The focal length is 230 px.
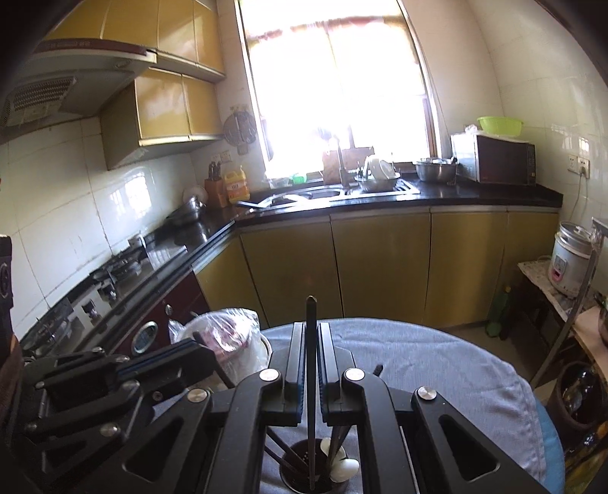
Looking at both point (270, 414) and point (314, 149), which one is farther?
point (314, 149)

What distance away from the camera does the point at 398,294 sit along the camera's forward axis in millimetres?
1055

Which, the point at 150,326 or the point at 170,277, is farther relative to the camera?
the point at 170,277

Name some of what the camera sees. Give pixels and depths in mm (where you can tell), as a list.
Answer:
- desk (437, 361): 390 mm
- black utensil holder (296, 481)

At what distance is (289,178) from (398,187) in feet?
2.41

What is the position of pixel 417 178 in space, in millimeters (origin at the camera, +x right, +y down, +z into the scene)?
(653, -534, 1213)

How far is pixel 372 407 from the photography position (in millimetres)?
60

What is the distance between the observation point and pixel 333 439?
0.17 metres

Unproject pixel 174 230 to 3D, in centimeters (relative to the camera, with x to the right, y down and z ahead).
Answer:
(-75.7, -20.9, 115.7)

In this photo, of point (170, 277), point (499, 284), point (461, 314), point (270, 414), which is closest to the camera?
point (270, 414)

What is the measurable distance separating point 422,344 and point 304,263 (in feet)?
2.28

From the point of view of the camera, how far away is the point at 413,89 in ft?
3.51

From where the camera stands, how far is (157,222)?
1161 millimetres

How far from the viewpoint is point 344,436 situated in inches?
7.09

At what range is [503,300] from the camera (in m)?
0.91

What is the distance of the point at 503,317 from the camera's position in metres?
0.94

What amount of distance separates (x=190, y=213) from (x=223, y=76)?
0.98 metres

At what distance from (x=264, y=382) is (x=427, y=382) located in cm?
41.0
